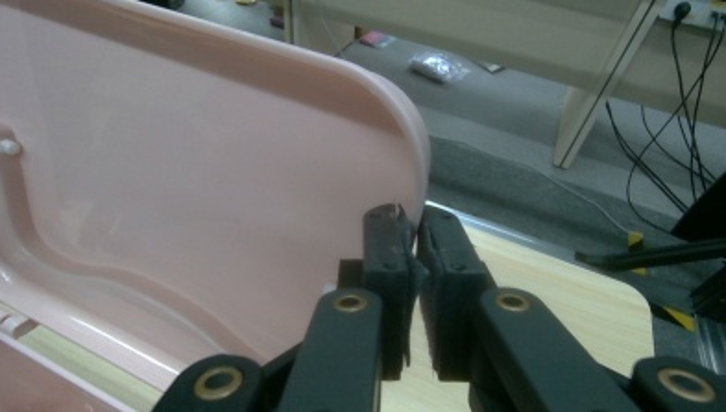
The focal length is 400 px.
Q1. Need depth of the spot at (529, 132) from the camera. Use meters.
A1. That's 1.649 meters.

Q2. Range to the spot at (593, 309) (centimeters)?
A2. Depth: 38.8 centimeters.

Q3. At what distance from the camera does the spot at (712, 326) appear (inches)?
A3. Roughly 41.2 inches from the viewpoint.

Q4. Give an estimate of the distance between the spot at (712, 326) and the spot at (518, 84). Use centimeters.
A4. Around 127.8 centimeters, point to point.

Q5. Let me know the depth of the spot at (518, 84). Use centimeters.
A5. Its depth is about 192.6 centimeters.

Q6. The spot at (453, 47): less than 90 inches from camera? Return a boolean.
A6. true

